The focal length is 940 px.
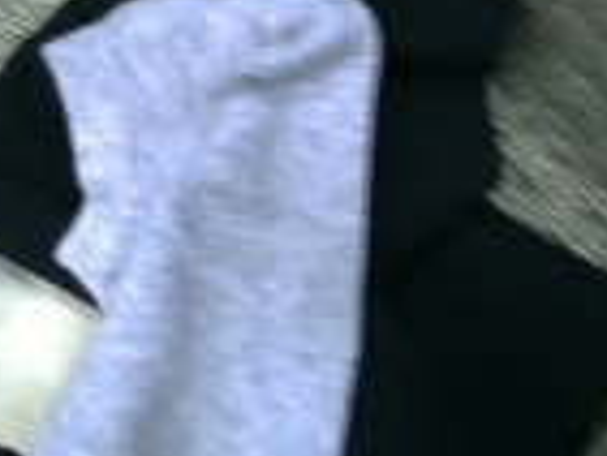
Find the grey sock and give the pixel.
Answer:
(217, 311)

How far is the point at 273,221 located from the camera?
19.4cm

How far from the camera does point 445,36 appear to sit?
20.6 cm

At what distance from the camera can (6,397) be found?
0.21m

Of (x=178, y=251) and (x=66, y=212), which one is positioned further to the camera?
(x=66, y=212)

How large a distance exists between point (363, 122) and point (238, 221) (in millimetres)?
33

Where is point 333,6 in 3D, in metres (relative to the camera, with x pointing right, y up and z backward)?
(0.006, 0.045, -0.189)

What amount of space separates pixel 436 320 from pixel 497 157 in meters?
0.04

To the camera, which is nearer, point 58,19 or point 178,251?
point 178,251

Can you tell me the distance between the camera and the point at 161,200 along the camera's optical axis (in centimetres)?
18.2

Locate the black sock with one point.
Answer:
(514, 354)

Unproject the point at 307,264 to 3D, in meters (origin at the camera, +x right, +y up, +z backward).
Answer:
(0.000, -0.007, -0.196)

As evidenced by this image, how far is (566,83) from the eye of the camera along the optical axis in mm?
233

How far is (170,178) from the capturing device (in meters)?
0.18

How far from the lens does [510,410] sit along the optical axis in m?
0.20

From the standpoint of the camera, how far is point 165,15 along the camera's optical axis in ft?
0.60

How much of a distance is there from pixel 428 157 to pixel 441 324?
3.8cm

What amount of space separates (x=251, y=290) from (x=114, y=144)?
4.1 cm
